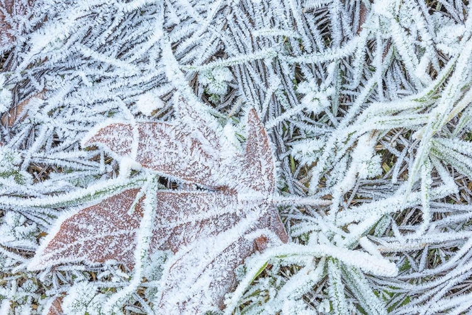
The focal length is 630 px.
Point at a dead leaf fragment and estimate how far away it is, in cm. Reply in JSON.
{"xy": [180, 213], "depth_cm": 23.1}
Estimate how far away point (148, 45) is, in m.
0.236
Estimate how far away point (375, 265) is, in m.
0.219
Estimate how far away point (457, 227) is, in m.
0.234
